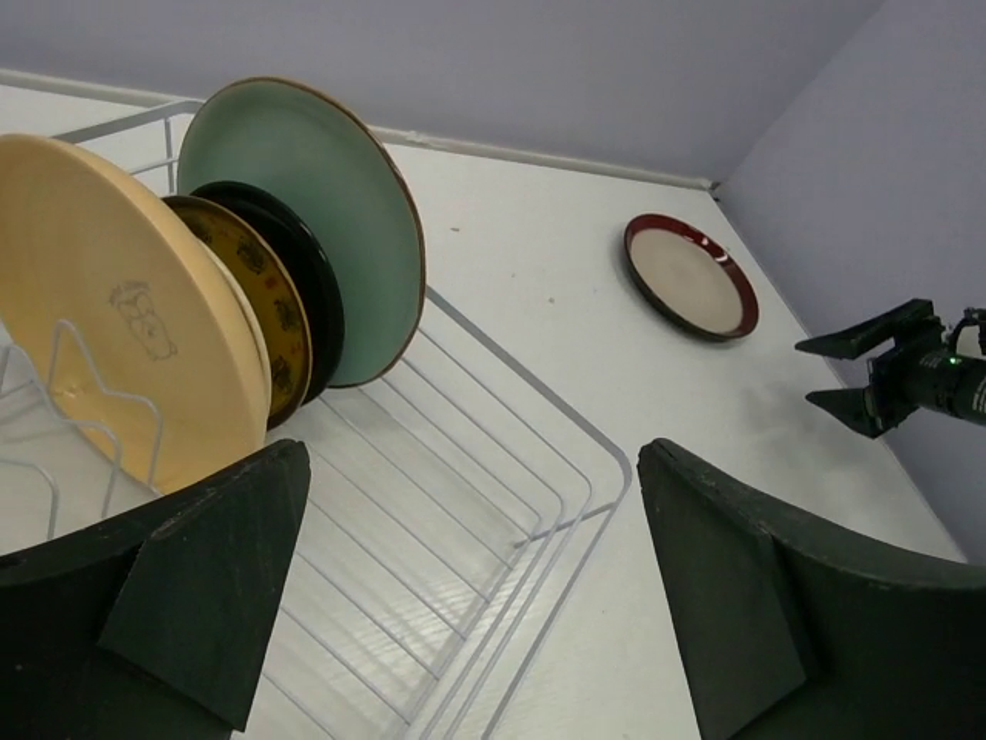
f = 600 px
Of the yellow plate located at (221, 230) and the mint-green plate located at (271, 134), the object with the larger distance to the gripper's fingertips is the mint-green plate.
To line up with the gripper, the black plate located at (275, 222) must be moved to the right in this image.
